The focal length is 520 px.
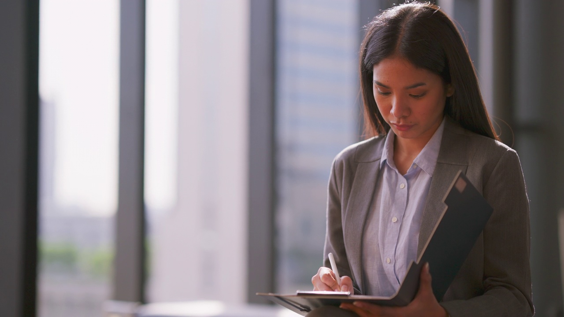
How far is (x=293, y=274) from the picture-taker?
380 cm

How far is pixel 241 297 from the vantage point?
3641 mm

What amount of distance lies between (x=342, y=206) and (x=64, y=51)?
8.51ft

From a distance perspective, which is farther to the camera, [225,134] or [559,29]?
[225,134]

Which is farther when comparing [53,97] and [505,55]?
[53,97]

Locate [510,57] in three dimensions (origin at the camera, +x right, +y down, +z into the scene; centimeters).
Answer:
(123, -54, 282)

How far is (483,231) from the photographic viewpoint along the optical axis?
4.22 ft

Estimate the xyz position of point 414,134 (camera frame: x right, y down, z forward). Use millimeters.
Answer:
(349, -63, 1372)

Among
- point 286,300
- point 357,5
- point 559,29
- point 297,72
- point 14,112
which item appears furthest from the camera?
point 297,72

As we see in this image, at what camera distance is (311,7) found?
3.81 meters

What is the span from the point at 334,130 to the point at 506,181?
8.07ft

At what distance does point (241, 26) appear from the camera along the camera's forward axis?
376cm

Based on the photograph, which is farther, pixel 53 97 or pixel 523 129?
pixel 53 97

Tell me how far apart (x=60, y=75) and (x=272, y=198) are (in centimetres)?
163

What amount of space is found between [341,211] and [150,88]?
214 centimetres

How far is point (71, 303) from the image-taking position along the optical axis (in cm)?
414

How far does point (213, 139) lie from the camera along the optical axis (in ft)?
14.3

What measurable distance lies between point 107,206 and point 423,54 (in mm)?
3003

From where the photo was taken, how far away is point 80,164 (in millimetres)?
3625

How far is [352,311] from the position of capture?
1.20 metres

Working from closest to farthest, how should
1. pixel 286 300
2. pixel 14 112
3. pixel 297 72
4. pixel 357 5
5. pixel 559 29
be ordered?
pixel 286 300, pixel 14 112, pixel 559 29, pixel 357 5, pixel 297 72

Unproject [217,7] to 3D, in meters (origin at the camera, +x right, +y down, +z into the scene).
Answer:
(-0.52, -1.22, 4.23)

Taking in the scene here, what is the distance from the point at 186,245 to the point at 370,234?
3.57m
